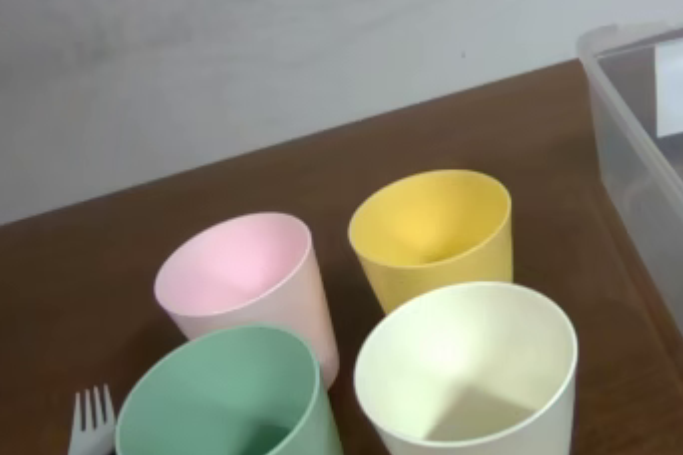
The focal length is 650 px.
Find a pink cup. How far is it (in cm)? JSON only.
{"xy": [240, 276], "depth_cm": 34.1}
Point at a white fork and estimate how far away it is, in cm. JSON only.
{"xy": [92, 404], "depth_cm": 37.4}
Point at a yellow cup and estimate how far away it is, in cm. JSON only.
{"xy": [430, 226], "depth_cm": 33.7}
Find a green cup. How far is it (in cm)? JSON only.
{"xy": [230, 450], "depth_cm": 29.1}
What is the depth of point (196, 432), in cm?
27.3
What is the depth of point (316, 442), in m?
0.236
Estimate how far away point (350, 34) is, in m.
0.564
